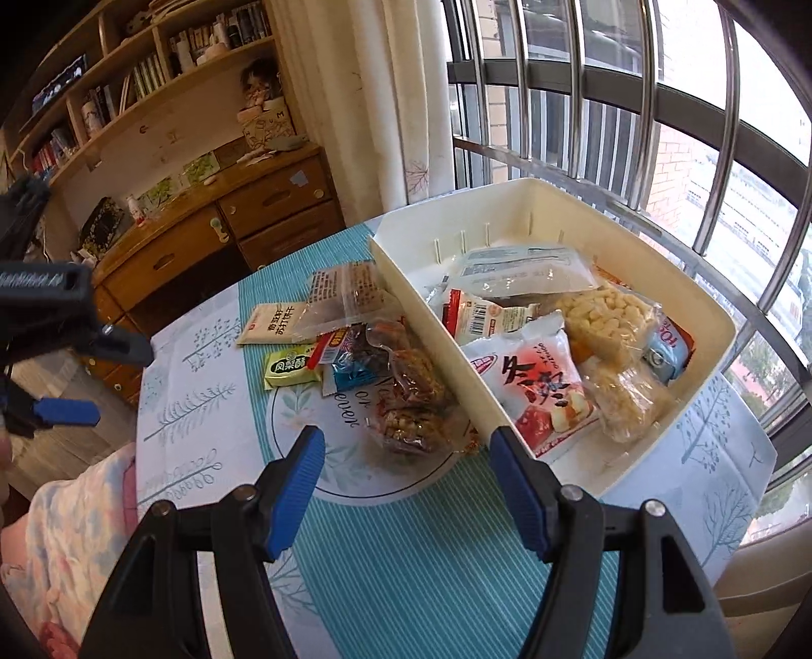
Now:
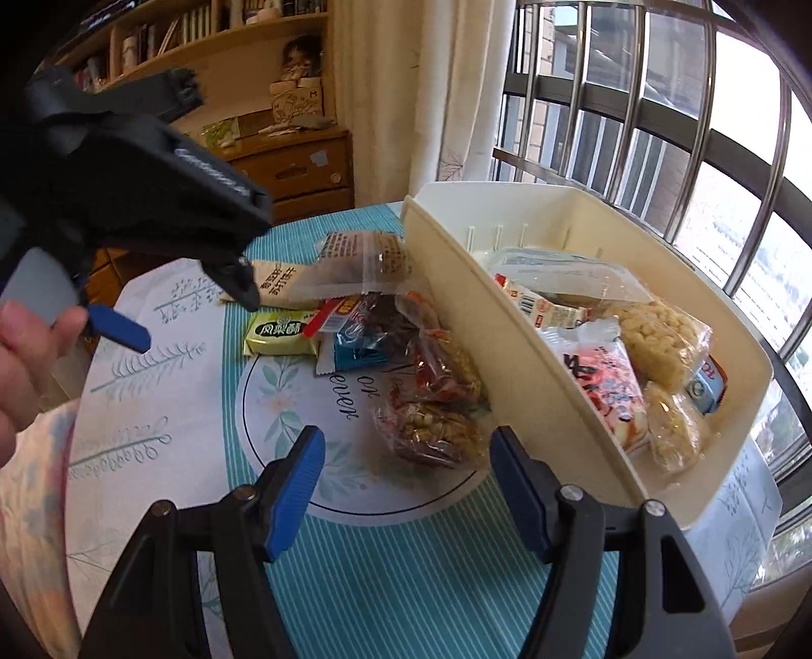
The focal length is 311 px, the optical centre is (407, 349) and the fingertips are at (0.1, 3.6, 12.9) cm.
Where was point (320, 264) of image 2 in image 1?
[310, 308]
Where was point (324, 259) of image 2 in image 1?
[312, 304]
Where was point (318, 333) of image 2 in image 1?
[318, 365]
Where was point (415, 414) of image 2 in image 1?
[392, 420]
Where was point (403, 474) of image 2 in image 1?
[398, 463]
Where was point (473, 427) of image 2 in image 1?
[441, 422]
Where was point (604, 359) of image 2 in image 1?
[542, 354]
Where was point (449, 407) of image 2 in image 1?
[421, 409]
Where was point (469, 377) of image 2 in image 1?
[432, 385]
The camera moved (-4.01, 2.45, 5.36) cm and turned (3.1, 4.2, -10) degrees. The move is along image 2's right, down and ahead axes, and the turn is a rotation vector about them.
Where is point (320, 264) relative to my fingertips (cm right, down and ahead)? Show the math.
In image 1: (310, 308)
Lens distortion: small
With the camera's turn undone = (310, 308) rotated by (-3.1, -4.2, 10) degrees = (293, 306)
Parallax in y = 306 − 264 = 42 px
Pixels from centre = 306 − 349 = -43 px
Depth = (focal length × move down − pixels from centre × move ahead) / parallax = (311 × 2.45 − (-43) × 5.36) / 42 = (761.95 − (-230.48)) / 42 = 992.43 / 42 = 23.6 cm
Right of the camera ≈ -6.9 cm
Down from the camera ≈ -6.8 cm
From the fingertips = (right, down, depth) − fingertips = (-6.9, -6.8, 23.6) − (0.1, 3.6, 12.9) = (-7.0, -10.4, 10.7) cm
If I closed now, would that point be between the fingertips? no
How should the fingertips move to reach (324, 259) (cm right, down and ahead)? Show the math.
In image 1: (312, 304)
Lens distortion: small
With the camera's turn undone = (312, 304) rotated by (-3.1, -4.2, 10) degrees = (295, 302)
Parallax in y = 302 − 259 = 43 px
Pixels from centre = 302 − 349 = -47 px
Depth = (focal length × move down − pixels from centre × move ahead) / parallax = (311 × 2.45 − (-47) × 5.36) / 43 = (761.95 − (-251.92)) / 43 = 1013.87 / 43 = 23.6 cm
Right of the camera ≈ -6.7 cm
Down from the camera ≈ -7.2 cm
From the fingertips = (right, down, depth) − fingertips = (-6.7, -7.2, 23.6) − (0.1, 3.6, 12.9) = (-6.8, -10.8, 10.7) cm
If I closed now, would that point be between the fingertips? no
